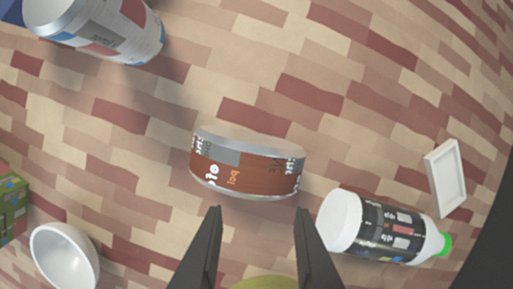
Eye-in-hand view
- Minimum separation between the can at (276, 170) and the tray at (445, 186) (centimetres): 15.8
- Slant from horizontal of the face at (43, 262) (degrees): 79
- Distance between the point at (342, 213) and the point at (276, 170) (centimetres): 8.7
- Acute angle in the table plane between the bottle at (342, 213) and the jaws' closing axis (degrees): 18
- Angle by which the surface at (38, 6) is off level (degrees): 0
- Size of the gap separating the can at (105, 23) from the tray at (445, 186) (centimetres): 29.7
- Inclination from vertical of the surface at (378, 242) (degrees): 88
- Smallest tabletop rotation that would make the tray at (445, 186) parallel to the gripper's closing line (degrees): 62
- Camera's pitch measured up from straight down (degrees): 10
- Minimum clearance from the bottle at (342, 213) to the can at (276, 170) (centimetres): 4.7
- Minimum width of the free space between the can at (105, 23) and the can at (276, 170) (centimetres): 7.9
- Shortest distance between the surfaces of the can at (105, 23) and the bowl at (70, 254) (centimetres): 17.3
